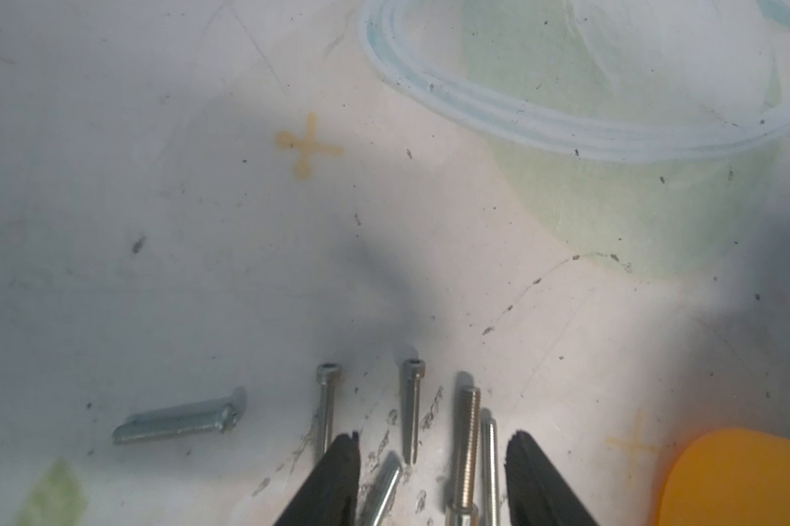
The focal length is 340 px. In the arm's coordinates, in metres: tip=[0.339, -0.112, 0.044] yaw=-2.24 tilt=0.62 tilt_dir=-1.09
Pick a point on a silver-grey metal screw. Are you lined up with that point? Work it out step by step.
Silver-grey metal screw: pixel (414, 366)
Going straight down, the gripper lands at: (406, 397)
Error right in the picture ≈ 0.002 m
Error up in the picture ≈ 0.010 m
Picture right, in the arm's axes = (cos(yaw), sin(yaw)) = (cos(-2.24), sin(-2.24)) = (-0.620, -0.784)
Picture up, in the arm's axes = (-sin(yaw), cos(yaw)) = (0.784, -0.620)
Move = error right × picture right + error up × picture up = 0.002 × (-0.620, -0.784) + 0.010 × (0.784, -0.620) = (0.007, -0.008) m
Target = tip + move = (0.339, -0.112) + (0.007, -0.008) = (0.346, -0.120) m
Distance to move = √(0.007² + (-0.008)²) = 0.011 m
Lined up (within 0.02 m)? 0.011 < 0.02, so yes
